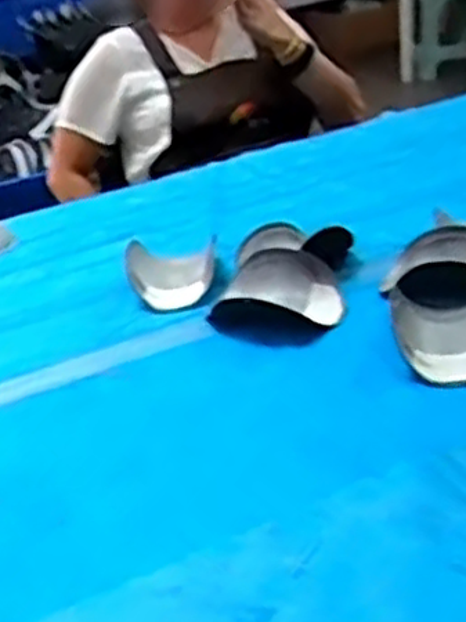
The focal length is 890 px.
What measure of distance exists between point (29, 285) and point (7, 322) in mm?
92

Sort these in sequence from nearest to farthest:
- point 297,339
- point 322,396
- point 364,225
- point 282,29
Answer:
1. point 322,396
2. point 297,339
3. point 364,225
4. point 282,29

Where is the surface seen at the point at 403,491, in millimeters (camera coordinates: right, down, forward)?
(129, 137, 667)

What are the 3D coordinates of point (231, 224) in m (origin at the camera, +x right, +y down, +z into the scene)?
(-0.002, -0.106, 1.114)

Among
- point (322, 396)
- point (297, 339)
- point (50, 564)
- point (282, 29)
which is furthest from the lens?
point (282, 29)

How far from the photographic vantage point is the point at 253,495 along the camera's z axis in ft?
2.205

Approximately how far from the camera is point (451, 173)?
130.3 cm

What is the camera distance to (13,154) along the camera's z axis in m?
2.822

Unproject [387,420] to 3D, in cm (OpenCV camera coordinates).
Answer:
(13.1, 9.3, 74.6)

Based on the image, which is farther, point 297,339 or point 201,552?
point 297,339

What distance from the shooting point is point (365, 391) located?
786mm

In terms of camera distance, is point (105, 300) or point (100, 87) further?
point (100, 87)

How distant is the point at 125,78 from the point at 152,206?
56.3cm

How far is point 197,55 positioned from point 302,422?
1.119m

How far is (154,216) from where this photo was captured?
1.214 m

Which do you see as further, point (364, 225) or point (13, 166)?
point (13, 166)

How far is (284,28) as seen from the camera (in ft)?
5.340

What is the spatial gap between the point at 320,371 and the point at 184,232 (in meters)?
0.377

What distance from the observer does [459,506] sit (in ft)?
2.110

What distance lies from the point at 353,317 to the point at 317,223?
11.40 inches

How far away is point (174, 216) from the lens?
119.7cm

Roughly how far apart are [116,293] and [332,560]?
0.492 meters

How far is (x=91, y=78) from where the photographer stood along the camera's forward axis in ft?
5.743
